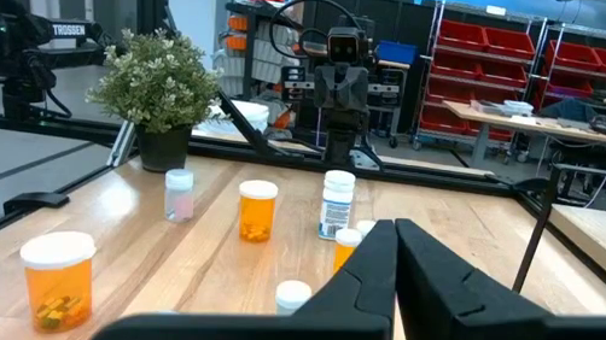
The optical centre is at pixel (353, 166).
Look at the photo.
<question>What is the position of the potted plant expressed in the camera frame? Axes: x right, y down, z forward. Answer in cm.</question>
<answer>(-27.7, -11.1, 54.8)</answer>
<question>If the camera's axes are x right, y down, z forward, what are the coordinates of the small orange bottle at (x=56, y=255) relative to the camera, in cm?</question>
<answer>(-21.9, 6.4, 28.5)</answer>
